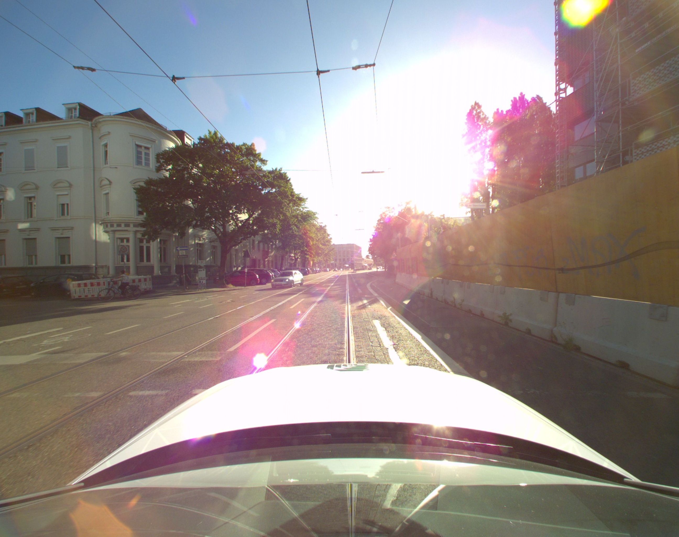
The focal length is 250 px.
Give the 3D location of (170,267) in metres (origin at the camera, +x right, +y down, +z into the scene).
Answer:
(-15.03, 0.02, 21.95)

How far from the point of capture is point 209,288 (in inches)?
758

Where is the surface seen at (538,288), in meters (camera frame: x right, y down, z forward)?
(4.36, 0.48, 5.68)

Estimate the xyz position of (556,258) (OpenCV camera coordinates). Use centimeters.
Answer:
(432, -17, 518)

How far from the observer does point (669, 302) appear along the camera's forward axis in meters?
3.35

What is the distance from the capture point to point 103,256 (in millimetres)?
20191

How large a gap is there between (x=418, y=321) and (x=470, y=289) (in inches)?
124

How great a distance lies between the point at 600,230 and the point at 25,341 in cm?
1210

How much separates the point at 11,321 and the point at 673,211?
655 inches

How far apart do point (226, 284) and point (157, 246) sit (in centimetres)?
634

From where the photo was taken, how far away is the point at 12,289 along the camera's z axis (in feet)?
54.3

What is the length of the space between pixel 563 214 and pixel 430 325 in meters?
3.55

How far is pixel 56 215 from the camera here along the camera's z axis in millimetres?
19931

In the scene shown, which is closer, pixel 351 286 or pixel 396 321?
pixel 396 321

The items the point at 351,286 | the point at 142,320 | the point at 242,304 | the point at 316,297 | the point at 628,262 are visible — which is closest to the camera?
the point at 628,262

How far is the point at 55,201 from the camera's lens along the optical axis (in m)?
19.9

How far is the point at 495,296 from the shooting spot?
7.26 meters

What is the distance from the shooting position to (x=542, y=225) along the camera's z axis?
17.8 ft

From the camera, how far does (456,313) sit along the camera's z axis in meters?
8.12

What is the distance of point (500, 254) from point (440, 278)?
16.1 ft

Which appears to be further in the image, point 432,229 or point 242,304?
point 432,229

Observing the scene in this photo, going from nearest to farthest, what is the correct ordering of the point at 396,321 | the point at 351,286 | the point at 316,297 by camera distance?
1. the point at 396,321
2. the point at 316,297
3. the point at 351,286

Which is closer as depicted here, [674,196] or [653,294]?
[674,196]
